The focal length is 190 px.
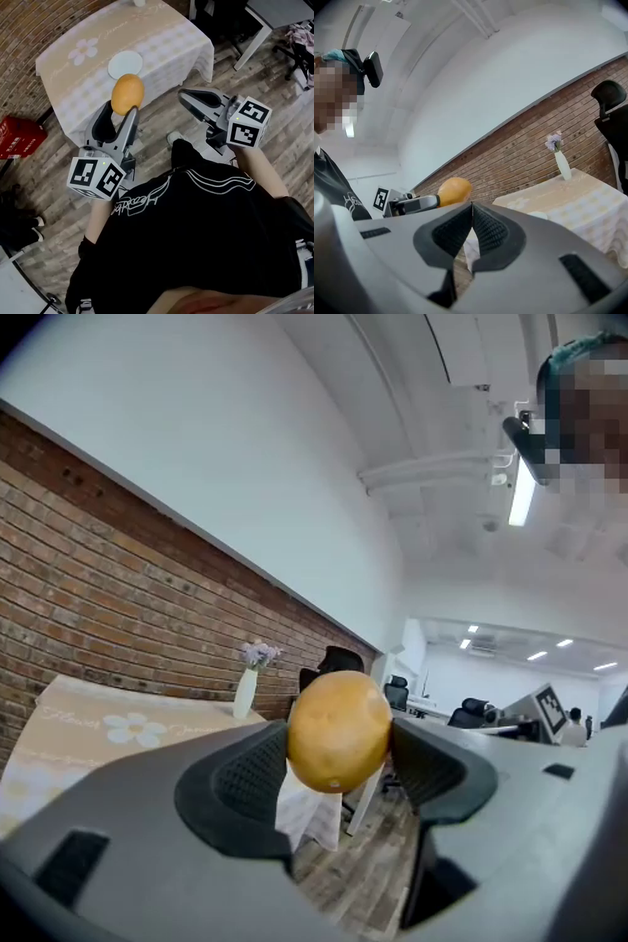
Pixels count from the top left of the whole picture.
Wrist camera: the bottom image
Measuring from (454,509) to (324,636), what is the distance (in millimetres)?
2110

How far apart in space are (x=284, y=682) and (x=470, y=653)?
6076 mm

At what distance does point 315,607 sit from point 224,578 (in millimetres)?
654

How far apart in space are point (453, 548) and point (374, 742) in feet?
10.987

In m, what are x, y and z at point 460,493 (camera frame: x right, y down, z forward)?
(1.512, -1.477, 1.375)

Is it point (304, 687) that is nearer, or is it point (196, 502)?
point (196, 502)

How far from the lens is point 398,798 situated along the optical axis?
1327mm

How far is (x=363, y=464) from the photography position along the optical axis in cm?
149.3

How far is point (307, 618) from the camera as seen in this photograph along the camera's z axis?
144.9 cm

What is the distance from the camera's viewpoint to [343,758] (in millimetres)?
82

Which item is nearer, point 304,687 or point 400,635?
point 304,687

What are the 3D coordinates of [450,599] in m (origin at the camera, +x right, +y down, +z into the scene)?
(2.001, -0.428, 2.289)

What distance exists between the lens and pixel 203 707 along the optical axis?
713 millimetres

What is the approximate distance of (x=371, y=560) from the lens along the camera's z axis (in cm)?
188.7

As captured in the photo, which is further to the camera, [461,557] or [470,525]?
[461,557]

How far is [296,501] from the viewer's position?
101.3cm

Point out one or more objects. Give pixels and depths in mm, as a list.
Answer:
- fruit (338, 730): 87 mm

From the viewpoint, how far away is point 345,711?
0.305 ft
